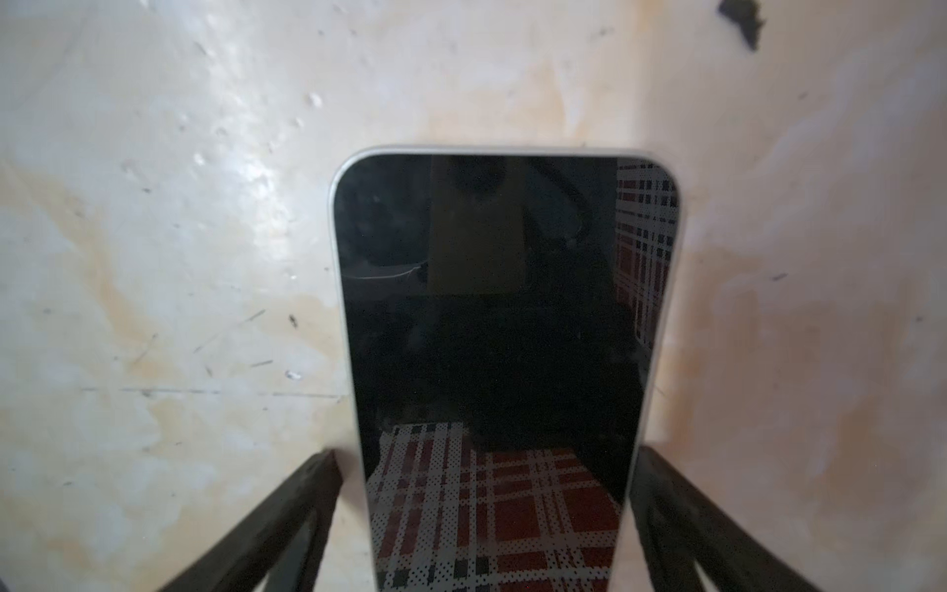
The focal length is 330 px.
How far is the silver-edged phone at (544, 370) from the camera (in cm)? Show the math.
Real size ~ 7.8 cm
Edges: (351, 370), (651, 370)
Size in the image = 651 - 351 = 300 px
Depth = focal length * real size / size in the image = 330 * 7.8 / 300 = 8.6 cm
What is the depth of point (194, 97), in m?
0.067
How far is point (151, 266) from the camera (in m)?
0.078
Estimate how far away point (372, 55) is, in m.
0.065
